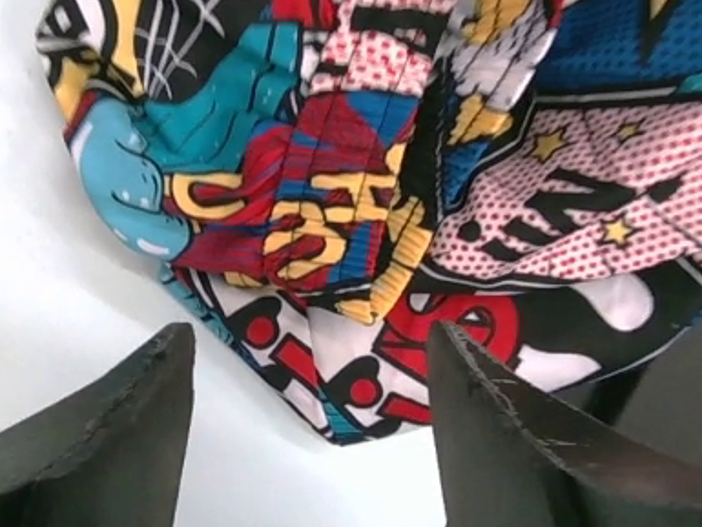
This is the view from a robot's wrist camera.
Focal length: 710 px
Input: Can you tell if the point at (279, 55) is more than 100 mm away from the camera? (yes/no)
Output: yes
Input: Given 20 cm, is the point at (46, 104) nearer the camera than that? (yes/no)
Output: no
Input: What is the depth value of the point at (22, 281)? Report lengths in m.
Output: 0.302 m
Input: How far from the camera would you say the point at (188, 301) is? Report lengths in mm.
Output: 297 mm
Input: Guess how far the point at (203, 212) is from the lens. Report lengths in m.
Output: 0.248 m
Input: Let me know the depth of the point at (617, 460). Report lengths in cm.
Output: 8.0 cm
